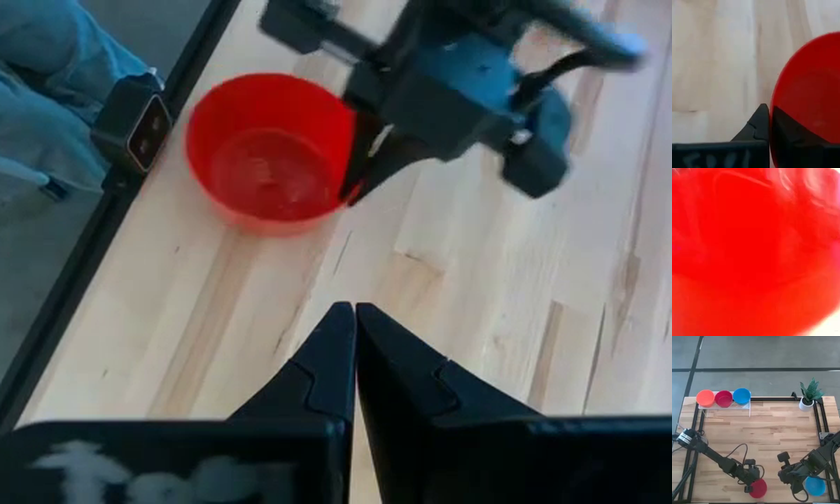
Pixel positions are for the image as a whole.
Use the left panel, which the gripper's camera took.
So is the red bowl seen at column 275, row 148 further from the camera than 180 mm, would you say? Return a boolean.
True
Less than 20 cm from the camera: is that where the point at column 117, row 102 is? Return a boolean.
False
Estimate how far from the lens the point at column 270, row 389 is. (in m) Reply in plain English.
The depth of the point at column 270, row 389 is 0.065 m.
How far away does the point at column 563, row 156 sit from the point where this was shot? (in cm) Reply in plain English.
The camera is separated from the point at column 563, row 156 by 25.3 cm.
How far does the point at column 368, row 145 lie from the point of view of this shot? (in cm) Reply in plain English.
Along the camera's viewing axis, the point at column 368, row 145 is 26.8 cm out.
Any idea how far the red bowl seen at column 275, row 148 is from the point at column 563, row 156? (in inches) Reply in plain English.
Straight-line distance, the red bowl seen at column 275, row 148 to the point at column 563, row 156: 7.6 in.
